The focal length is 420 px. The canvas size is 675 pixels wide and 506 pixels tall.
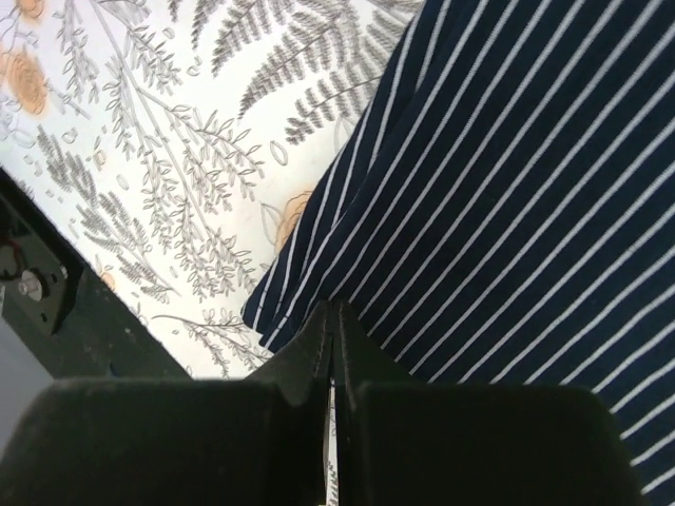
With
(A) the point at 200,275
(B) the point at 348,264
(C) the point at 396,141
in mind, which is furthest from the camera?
(A) the point at 200,275

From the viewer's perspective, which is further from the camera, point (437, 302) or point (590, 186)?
point (437, 302)

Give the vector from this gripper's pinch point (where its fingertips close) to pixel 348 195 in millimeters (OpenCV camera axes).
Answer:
(5, -39, -14)

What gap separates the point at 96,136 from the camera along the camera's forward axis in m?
0.189

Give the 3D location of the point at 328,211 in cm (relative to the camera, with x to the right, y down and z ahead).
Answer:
(-0.3, -1.6, 14.1)

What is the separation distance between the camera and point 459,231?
0.403ft

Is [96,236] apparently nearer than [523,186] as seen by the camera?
No

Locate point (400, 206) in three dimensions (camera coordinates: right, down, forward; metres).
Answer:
(0.019, -0.016, 0.129)

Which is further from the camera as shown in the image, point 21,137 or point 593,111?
point 21,137

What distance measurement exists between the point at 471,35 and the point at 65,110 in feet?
0.609

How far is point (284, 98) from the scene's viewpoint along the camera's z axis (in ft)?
0.454

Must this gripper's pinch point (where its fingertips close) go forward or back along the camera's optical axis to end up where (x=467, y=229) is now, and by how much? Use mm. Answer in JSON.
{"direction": "back", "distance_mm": 28}

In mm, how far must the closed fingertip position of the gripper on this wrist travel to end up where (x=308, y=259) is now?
21

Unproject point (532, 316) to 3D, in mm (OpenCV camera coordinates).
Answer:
(57, 17, 121)

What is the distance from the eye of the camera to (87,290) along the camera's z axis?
23.9 cm

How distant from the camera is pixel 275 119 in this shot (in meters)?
0.142

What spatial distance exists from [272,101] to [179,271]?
0.093m

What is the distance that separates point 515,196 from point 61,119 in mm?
206

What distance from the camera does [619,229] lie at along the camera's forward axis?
0.104m

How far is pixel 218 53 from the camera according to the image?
145mm

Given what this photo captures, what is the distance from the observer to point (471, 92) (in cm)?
11.0

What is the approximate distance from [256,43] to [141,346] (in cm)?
17.0

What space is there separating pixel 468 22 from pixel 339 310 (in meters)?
0.088

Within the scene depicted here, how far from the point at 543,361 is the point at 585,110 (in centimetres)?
7.1

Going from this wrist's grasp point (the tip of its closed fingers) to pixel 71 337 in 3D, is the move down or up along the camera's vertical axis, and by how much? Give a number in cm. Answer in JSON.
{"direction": "down", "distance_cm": 3.2}

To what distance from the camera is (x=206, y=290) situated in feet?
0.610

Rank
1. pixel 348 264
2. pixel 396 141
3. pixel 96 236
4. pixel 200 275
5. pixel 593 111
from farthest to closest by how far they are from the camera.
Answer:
pixel 96 236
pixel 200 275
pixel 348 264
pixel 396 141
pixel 593 111
